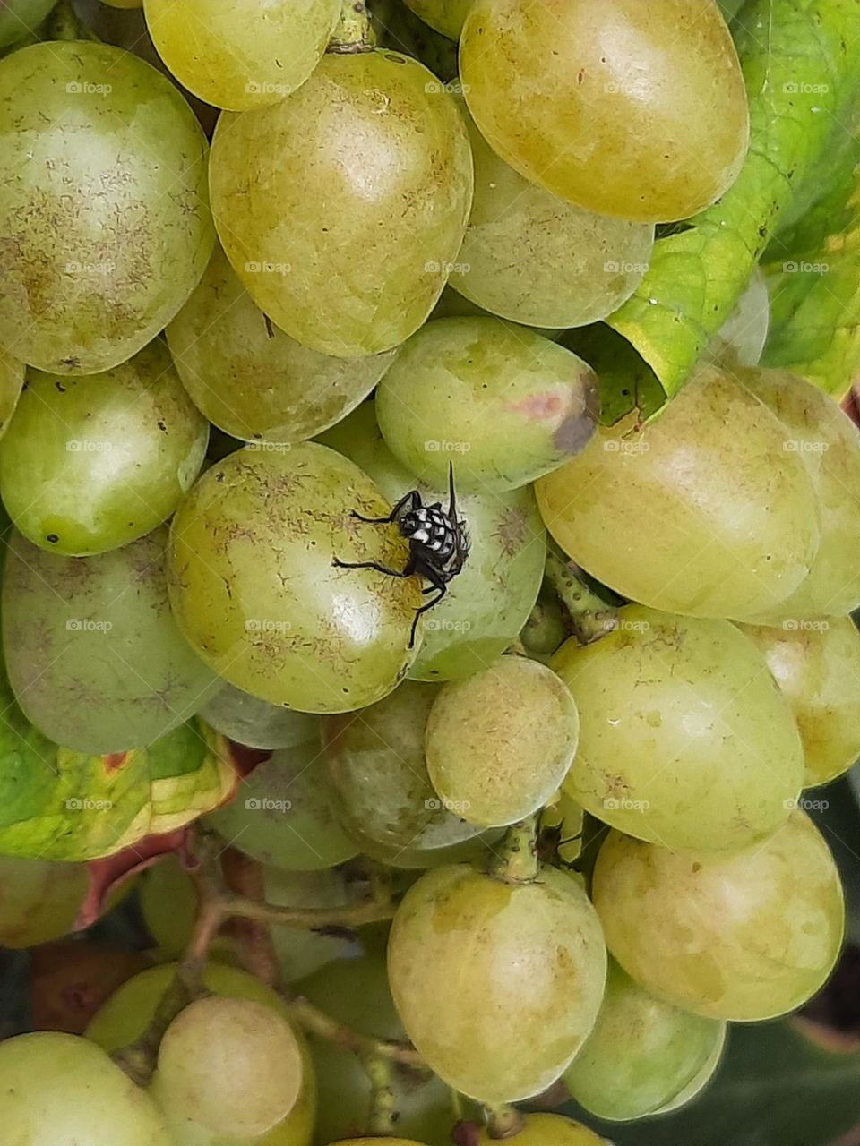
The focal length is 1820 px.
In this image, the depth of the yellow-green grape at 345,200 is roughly 0.14 meters.
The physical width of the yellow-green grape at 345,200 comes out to 0.02 meters.
